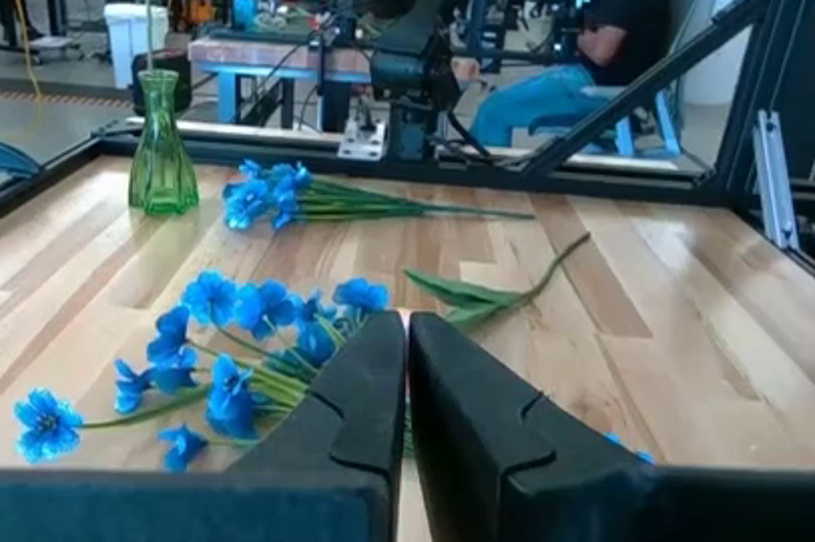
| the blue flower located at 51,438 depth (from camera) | 0.29 m |
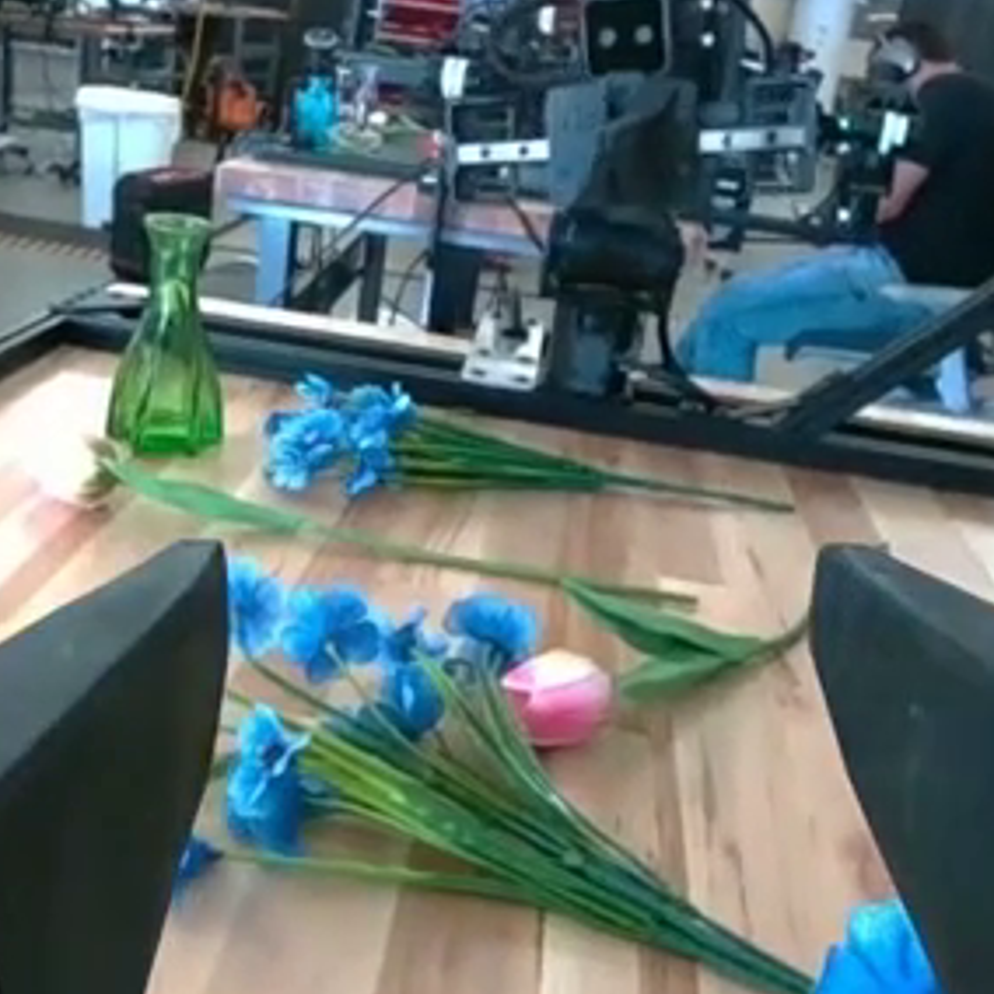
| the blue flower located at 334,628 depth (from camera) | 0.41 m |
